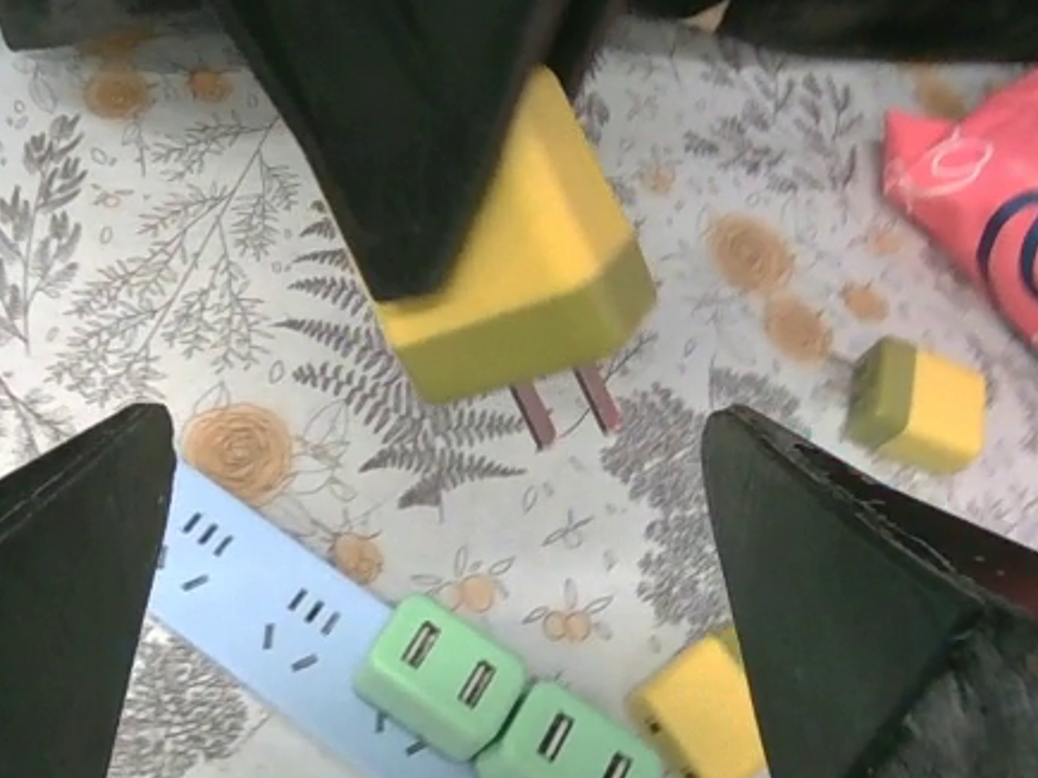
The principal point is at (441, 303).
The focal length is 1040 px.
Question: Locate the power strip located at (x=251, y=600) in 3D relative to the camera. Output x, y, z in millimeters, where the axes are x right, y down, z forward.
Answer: (-59, 92, 320)

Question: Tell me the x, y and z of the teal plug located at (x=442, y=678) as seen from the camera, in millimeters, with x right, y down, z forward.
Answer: (0, 99, 273)

